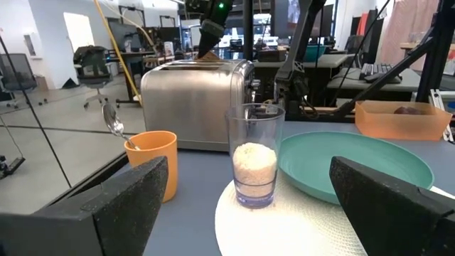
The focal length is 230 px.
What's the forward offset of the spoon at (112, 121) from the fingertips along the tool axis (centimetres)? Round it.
24 centimeters

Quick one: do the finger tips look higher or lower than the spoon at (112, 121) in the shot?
Lower

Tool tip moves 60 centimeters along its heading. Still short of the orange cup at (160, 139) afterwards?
No

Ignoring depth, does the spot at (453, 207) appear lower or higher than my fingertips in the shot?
Lower

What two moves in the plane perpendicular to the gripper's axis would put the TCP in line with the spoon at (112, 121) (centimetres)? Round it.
19 centimeters left / 5 centimeters down

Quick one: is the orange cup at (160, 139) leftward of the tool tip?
Yes

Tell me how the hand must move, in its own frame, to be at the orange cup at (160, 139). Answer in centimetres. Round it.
13 centimeters left / 10 centimeters down / 28 centimeters forward

